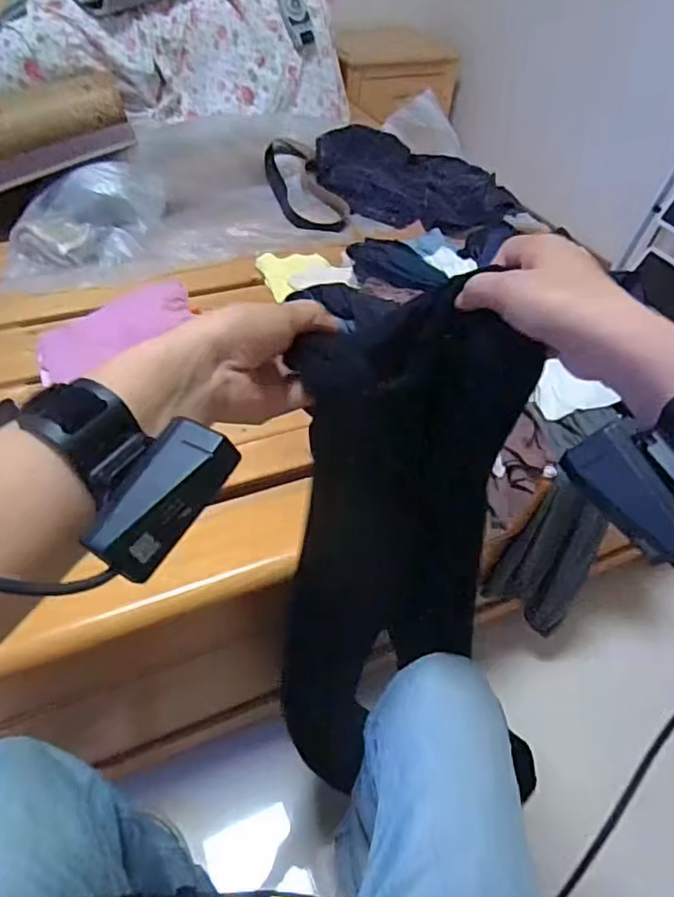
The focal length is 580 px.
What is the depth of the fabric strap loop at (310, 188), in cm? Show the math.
Endpoints: (274, 139), (334, 233)
True span ≈ 26.6 cm
Apparent span = √((334 - 274)² + (233 - 139)²) = 112 px
Distance from the camera = focal length · true span / apparent span = 580 · 26.6 / 112 = 137.8 cm
